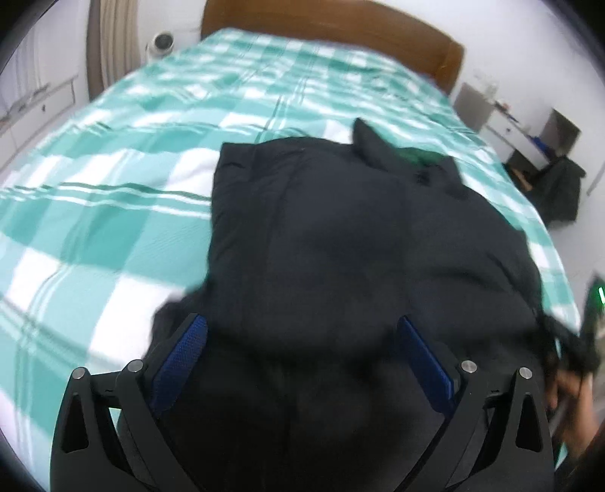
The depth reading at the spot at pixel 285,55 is 915 mm.
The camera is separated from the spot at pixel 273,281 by 133 mm.
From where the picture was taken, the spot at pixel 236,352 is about 118 mm away.
